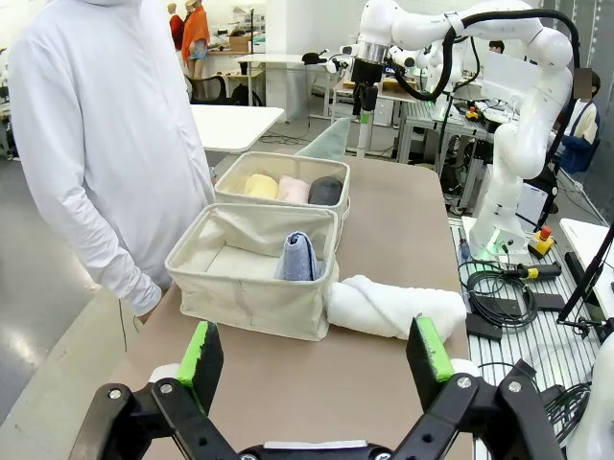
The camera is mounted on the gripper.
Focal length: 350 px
### Which of the spot at 107,89 and the spot at 242,141 is at the front, depth-wise? Use a full sentence.
Between the spot at 107,89 and the spot at 242,141, the lens is nearest to the spot at 107,89.

### Between the spot at 111,209 and the spot at 107,89, what's the distance? Use a full sentence.
Measured point to point, the spot at 111,209 and the spot at 107,89 are 0.227m apart.

### Does the spot at 458,207 lie beyond 1m of the camera? Answer yes or no.
Yes.

### More than 0.3m between the camera and the spot at 338,267? Answer yes or no.
Yes.

